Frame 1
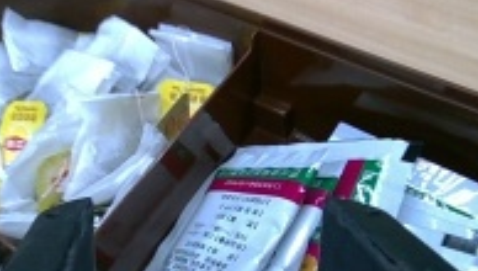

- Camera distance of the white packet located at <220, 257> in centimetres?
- ~17.6 centimeters
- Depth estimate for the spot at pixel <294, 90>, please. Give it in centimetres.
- ~23.3 centimeters
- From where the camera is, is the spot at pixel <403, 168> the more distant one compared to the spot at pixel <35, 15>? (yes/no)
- No
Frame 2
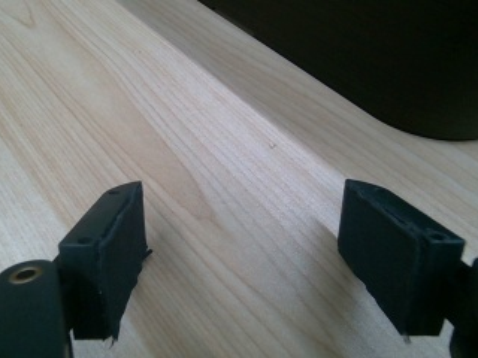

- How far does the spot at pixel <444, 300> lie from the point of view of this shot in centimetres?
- ~6.6 centimeters
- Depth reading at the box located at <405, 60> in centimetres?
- ~11.3 centimeters
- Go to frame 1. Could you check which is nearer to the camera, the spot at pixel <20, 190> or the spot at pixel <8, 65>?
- The spot at pixel <20, 190>
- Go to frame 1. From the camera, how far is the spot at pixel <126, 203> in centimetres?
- ~18.7 centimeters
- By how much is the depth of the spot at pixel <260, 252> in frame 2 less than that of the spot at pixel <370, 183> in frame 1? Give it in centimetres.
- 8.6 centimeters
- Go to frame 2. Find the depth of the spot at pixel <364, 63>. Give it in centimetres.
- ~12.5 centimeters
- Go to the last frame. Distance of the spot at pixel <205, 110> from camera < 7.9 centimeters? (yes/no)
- No
